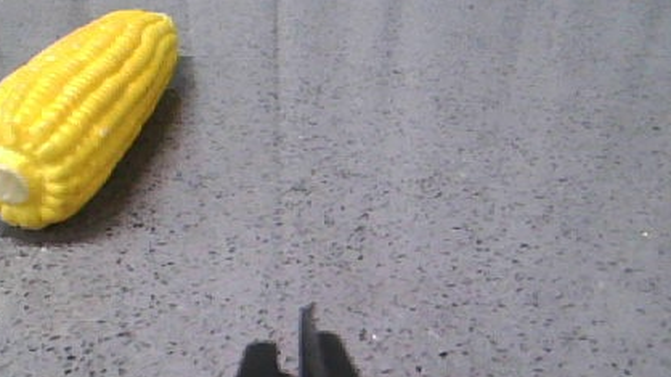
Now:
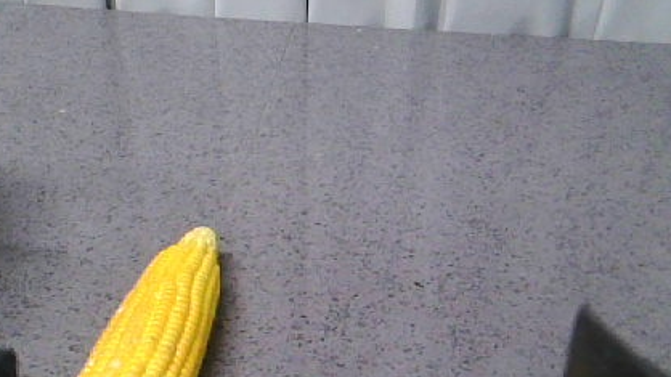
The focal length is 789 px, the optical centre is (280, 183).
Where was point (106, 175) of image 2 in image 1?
[58, 11]
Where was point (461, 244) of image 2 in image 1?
[442, 47]
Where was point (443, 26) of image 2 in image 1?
out of view
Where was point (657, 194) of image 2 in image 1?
[647, 14]
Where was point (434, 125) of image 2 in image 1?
out of view
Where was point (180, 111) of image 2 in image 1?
out of view
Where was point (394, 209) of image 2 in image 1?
[369, 28]
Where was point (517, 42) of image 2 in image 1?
out of view
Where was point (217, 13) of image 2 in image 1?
out of view
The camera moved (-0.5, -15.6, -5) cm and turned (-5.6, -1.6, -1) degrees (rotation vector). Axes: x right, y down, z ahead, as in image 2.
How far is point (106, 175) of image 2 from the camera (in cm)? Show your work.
Match in image 1: (58, 11)
Lens distortion: small
Corrected for the turn = (58, 11) rotated by (5.6, 1.6, 1) degrees = (80, -74)
Parallax in y = -74 - 175 = -249 px
Pixels from centre = -74 - 183 = -257 px
Depth = (focal length * move down - pixels from centre * move ahead) / parallax = (789 * (-15.6) - (-257) * (-5)) / (-249) = (-12308.4 - 1285) / (-249) = -13593.4 / (-249) = 54.6 cm
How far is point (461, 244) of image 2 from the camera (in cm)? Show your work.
Match in image 1: (442, 47)
Lens distortion: small
Corrected for the turn = (442, 47) rotated by (5.6, 1.6, 1) degrees = (472, -32)
Parallax in y = -32 - 244 = -276 px
Pixels from centre = -32 - 183 = -215 px
Depth = (focal length * move down - pixels from centre * move ahead) / parallax = (789 * (-15.6) - (-215) * (-5)) / (-276) = (-12308.4 - 1075) / (-276) = -13383.4 / (-276) = 48.5 cm
